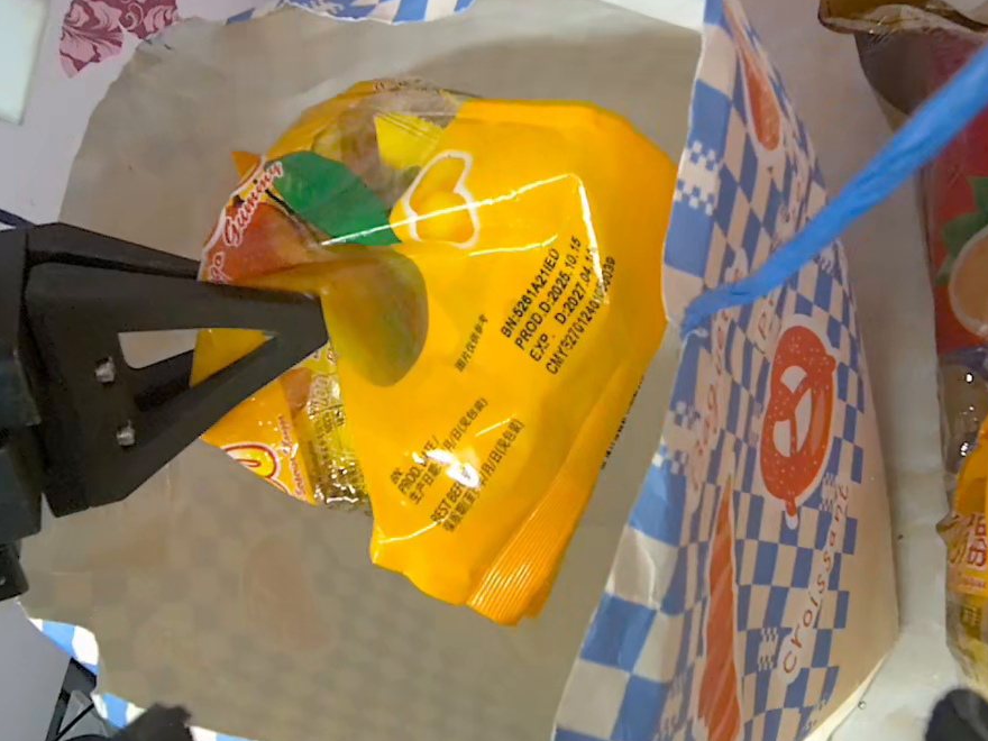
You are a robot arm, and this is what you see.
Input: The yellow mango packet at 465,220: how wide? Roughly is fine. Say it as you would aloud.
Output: fourteen centimetres
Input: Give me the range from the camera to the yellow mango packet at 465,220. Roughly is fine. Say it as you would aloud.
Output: twenty centimetres
